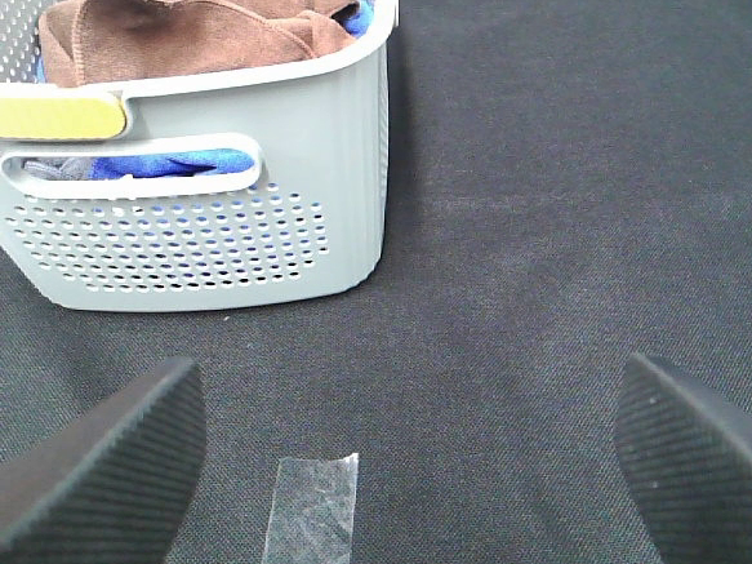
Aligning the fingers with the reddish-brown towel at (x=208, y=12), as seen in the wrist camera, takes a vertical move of 5.9 cm up.
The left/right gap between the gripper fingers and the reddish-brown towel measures 13.7 cm left.
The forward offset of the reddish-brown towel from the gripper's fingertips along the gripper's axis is 37.9 cm.
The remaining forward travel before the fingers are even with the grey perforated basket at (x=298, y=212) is 23.5 cm.
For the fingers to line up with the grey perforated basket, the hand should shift 5.9 cm left.
